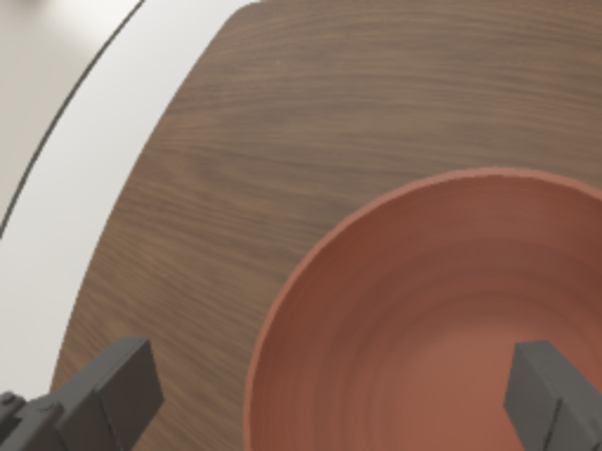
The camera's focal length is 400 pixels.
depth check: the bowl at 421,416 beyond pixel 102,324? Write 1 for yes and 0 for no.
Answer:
0
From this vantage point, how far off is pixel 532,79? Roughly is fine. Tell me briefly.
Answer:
Looks like 17 cm.
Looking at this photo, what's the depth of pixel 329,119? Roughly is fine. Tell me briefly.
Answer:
Somewhere near 22 cm.
